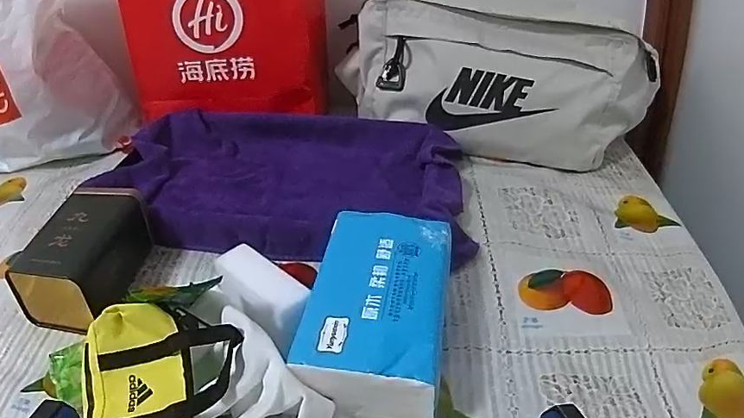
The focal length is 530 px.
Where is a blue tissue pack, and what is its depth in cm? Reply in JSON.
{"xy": [367, 342], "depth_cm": 30.6}
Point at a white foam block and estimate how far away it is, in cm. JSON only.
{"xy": [256, 287], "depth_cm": 36.2}
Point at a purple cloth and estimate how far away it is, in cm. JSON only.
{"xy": [266, 183], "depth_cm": 55.3}
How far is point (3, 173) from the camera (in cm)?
63.4
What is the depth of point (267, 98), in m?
0.612
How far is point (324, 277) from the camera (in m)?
0.356
